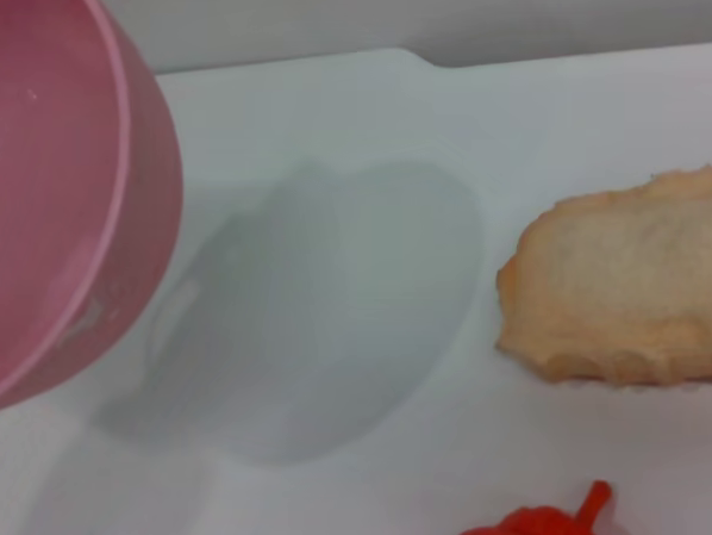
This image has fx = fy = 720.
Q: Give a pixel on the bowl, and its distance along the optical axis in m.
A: x=48, y=213, 0.26 meters
